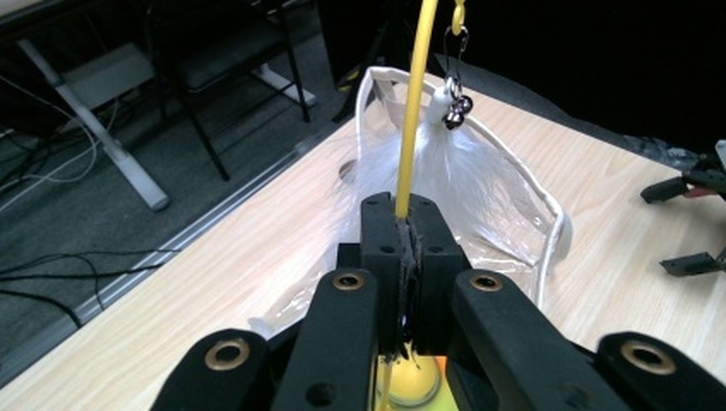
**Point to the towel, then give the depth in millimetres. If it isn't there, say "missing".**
missing

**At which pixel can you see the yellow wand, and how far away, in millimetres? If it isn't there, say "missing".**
<413, 110>, 95 mm

